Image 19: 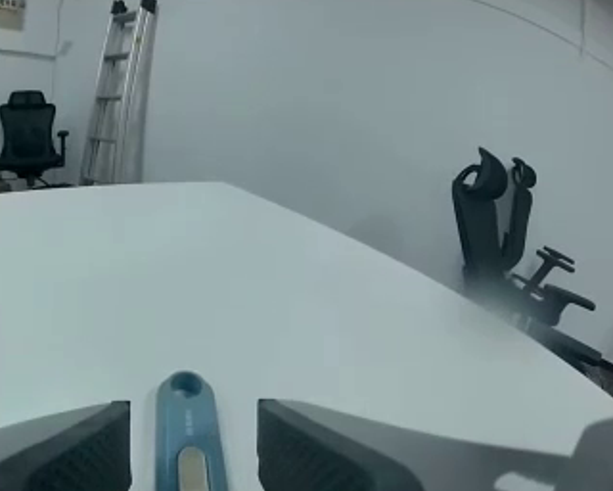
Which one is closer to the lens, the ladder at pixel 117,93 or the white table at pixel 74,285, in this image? white table
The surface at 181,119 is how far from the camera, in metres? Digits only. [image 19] 1.9
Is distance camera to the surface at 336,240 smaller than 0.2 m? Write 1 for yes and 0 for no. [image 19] 0
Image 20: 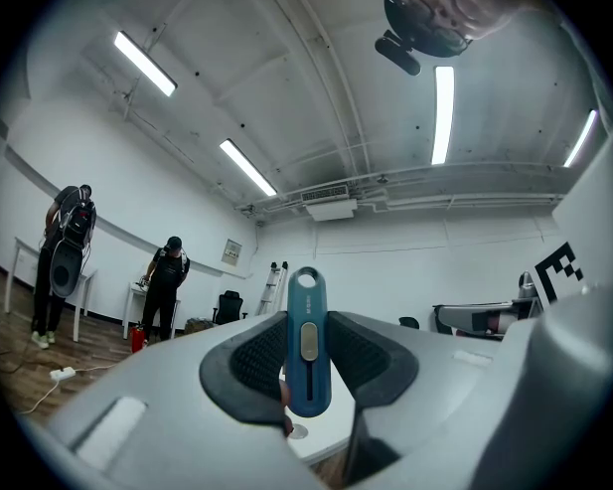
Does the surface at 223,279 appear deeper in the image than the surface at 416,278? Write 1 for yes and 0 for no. 1
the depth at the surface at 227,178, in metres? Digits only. 2.2
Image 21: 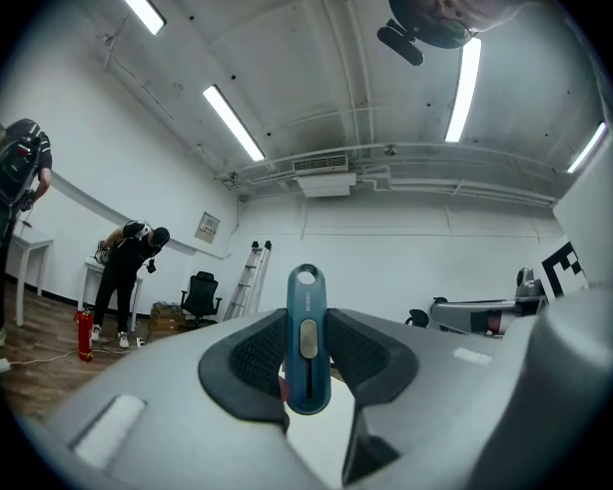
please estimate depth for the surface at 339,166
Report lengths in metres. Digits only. 1.8
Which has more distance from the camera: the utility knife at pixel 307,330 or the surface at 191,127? surface at 191,127
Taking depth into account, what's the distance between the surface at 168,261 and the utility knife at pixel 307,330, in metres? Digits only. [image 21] 2.8
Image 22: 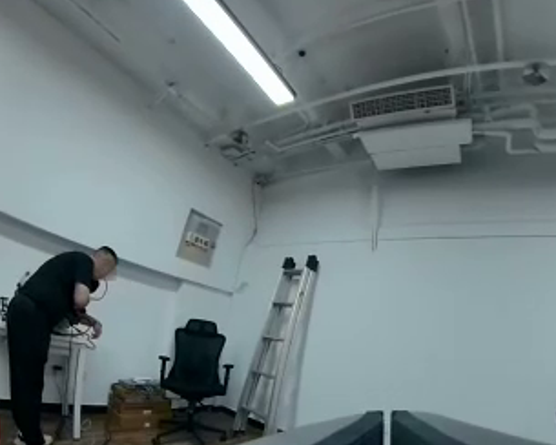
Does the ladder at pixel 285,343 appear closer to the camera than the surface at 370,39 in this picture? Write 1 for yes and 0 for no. 0
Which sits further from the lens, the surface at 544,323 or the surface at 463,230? surface at 463,230
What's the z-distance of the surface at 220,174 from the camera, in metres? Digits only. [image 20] 2.1
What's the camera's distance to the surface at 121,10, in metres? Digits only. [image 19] 1.6
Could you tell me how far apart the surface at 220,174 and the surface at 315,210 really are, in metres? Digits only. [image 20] 1.7
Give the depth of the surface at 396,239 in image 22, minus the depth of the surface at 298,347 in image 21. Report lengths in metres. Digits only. 2.1
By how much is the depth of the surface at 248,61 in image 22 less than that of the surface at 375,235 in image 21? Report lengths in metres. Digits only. 0.3
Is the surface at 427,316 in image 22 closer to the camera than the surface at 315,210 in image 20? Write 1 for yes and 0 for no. 1
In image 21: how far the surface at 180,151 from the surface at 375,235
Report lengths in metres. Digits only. 3.4
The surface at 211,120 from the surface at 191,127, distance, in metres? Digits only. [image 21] 0.4
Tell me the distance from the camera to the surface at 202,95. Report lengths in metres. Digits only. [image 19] 1.9
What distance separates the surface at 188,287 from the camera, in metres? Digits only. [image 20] 2.0
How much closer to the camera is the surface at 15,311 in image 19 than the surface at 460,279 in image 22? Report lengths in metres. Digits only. 1.6
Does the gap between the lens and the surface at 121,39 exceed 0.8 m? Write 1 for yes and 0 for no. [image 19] 1
